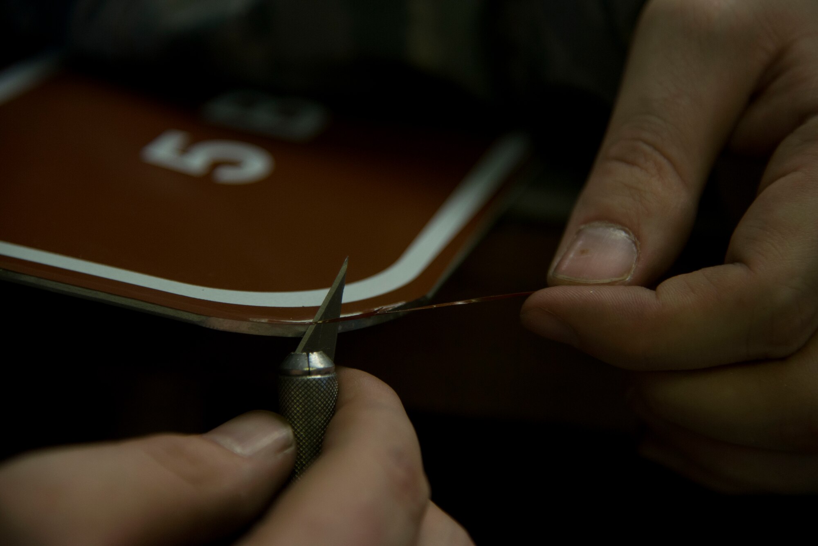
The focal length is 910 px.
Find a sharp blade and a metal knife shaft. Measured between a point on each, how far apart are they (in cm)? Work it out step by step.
Sharp blade: pixel (325, 313), depth: about 17.0 cm
Metal knife shaft: pixel (307, 403), depth: about 16.1 cm
Offset across the image: about 1.6 cm
Depth offset = 17.0 - 16.1 = 0.9 cm
Total distance = sqrt(offset across the image^2 + depth offset^2) = sqrt(1.6^2 + 0.9^2) = 1.8 cm
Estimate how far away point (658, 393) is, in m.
0.18
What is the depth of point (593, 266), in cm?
18.7
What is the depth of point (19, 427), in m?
0.19
